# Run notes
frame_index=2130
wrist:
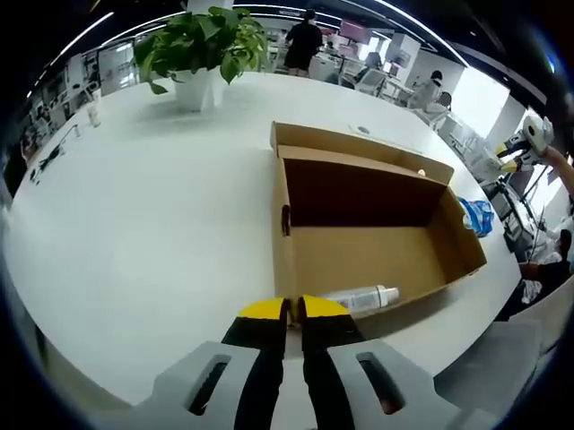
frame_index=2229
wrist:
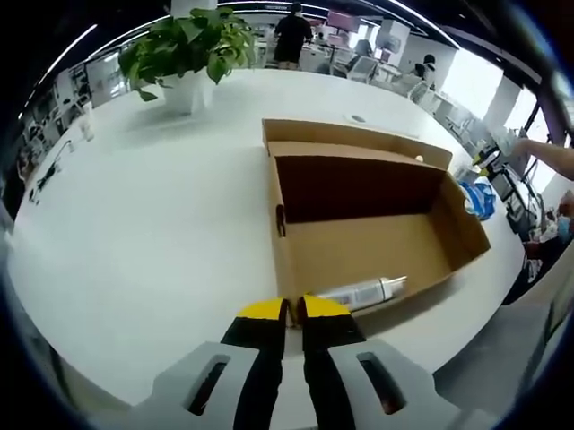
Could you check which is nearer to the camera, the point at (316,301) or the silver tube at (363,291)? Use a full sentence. Between the point at (316,301) and the silver tube at (363,291), the one more in the foreground is the point at (316,301).
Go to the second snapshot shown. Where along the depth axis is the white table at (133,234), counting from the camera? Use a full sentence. As far as I can tell, the white table at (133,234) is 199 mm from the camera.
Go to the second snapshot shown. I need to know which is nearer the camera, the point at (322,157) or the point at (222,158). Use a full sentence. Depth-wise, of the point at (322,157) and the point at (222,158), the nearer is the point at (322,157).
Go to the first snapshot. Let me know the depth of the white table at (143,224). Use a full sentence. The white table at (143,224) appears at a camera distance of 201 mm.
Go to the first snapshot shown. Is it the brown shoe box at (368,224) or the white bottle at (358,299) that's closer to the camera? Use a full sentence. Weighing the brown shoe box at (368,224) against the white bottle at (358,299) for camera distance, the nearer is the white bottle.
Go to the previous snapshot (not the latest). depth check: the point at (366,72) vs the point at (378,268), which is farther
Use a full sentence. Between the point at (366,72) and the point at (378,268), the object deeper in the scene is the point at (366,72).
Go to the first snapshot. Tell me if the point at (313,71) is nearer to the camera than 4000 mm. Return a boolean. True
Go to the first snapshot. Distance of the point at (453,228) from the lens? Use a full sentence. In camera coordinates, the point at (453,228) has a depth of 233 mm.
